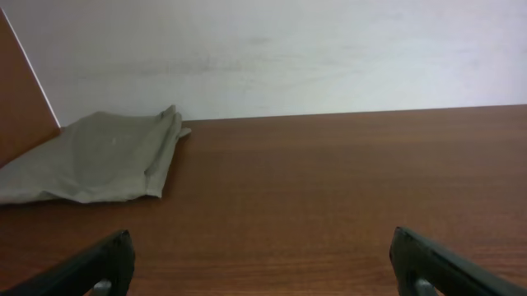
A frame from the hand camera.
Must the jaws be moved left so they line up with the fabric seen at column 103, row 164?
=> yes
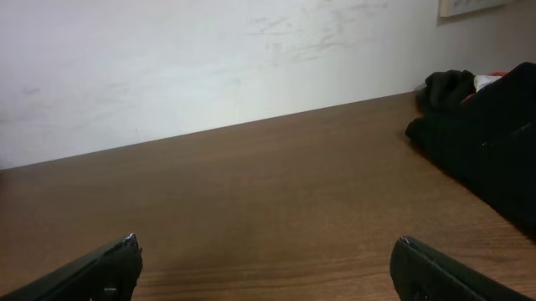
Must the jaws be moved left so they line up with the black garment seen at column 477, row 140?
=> no
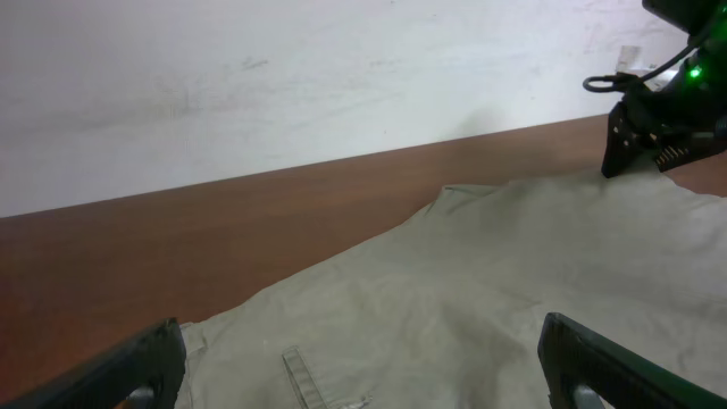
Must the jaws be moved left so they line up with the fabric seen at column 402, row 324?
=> no
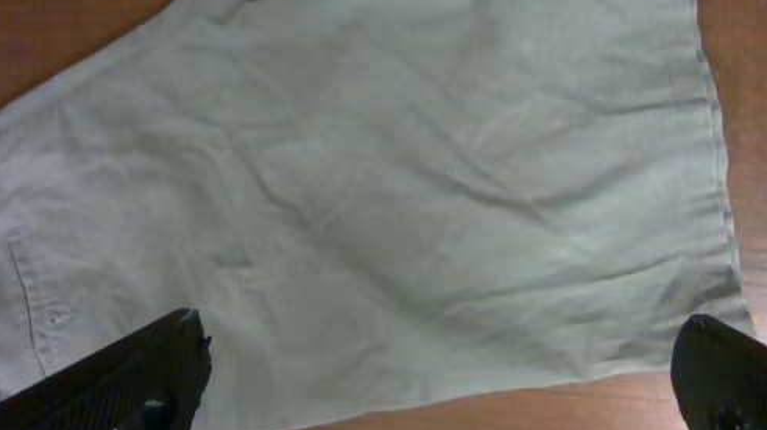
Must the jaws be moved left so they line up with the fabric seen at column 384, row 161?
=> yes
